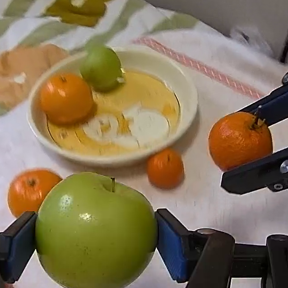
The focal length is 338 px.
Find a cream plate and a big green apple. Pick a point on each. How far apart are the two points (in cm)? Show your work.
Cream plate: pixel (186, 100), depth ≈ 38.1 cm
Big green apple: pixel (95, 235), depth ≈ 11.9 cm
Difference across the image ≈ 13.2 cm
Depth difference = 38.1 − 11.9 = 26.2 cm
Total distance = √(difference across the image² + depth difference²) = √(13.2² + 26.2²) = 29.3 cm
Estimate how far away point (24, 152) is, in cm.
38.2
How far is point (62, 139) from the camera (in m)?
0.38
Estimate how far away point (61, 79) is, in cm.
38.1
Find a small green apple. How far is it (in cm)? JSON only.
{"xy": [101, 62], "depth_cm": 40.4}
